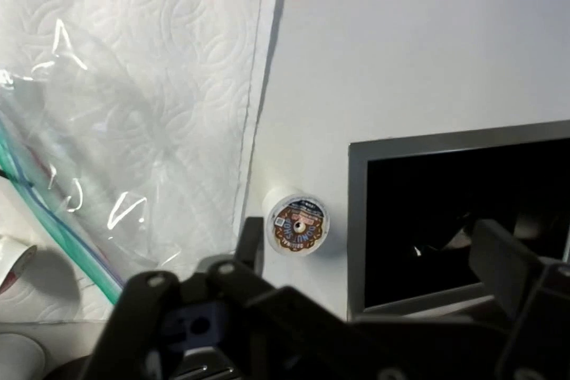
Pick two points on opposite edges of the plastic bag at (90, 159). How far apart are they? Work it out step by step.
Physical span ≈ 15.8 cm
Edge pixels: (30, 70), (161, 263)
Span in the image = √((161 - 30)² + (263 - 70)²) = 233 px
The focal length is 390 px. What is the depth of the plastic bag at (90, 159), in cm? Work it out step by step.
Distance from the camera = focal length × physical span / span in the image = 390 × 15.8 / 233 = 26.4 cm
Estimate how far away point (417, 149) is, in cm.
34.4
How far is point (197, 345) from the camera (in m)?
0.12
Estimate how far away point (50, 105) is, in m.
0.25
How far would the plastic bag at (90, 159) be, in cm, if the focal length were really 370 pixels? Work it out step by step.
Distance from the camera = focal length × physical span / span in the image = 370 × 15.8 / 233 = 25.1 cm
